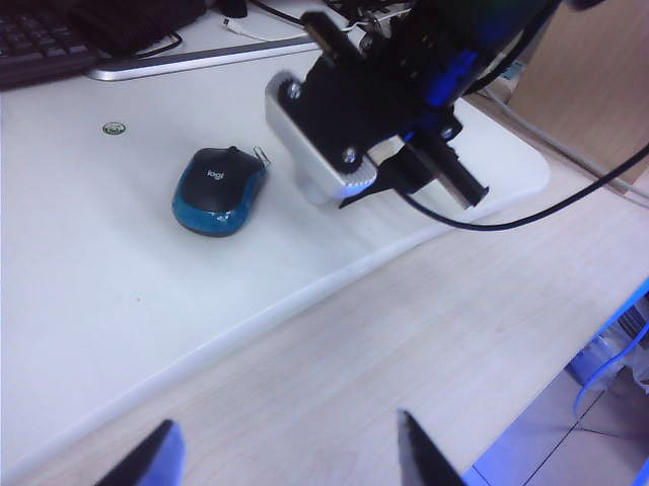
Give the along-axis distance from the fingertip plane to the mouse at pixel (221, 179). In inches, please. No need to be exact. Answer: 10 in
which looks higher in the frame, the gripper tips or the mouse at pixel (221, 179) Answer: the mouse at pixel (221, 179)
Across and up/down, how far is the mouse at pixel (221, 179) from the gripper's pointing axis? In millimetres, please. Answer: left: 74 mm, down: 42 mm
